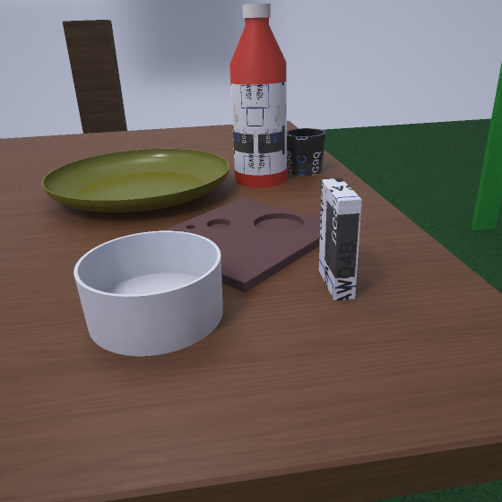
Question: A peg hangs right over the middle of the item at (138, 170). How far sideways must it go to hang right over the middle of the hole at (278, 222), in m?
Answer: 0.199

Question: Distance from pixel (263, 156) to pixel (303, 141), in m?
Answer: 0.062

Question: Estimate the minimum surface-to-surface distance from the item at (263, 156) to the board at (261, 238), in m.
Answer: 0.061

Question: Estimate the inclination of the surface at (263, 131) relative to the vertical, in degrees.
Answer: 0

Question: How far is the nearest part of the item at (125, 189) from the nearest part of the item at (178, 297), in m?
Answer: 0.121

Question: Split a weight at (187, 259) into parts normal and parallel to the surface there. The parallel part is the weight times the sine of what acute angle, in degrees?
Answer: 88

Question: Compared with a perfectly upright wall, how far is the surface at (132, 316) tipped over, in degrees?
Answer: 2

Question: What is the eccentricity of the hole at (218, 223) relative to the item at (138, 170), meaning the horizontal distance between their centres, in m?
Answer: 0.158

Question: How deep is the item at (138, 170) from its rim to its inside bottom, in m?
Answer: 0.024

